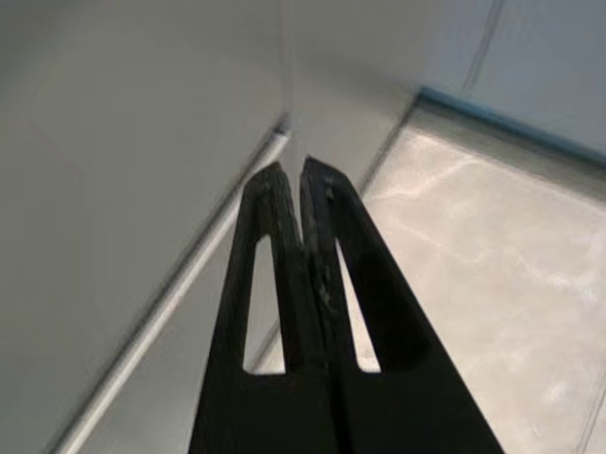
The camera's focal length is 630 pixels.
3D distance between the spot at (520, 119) and the spot at (495, 202): 12.6 cm
depth excess of the spot at (445, 33) over the spot at (55, 87): 58.6 cm
true distance the spot at (142, 264) to the spot at (55, 87): 14.4 cm
depth at the spot at (28, 359): 28.2 cm
the spot at (541, 150) distance to camera: 96.7 cm
estimated depth of the spot at (520, 119): 87.2 cm
viewer distance to the spot at (142, 264): 34.4 cm
line length the spot at (28, 359) to the spot at (541, 150): 85.7 cm
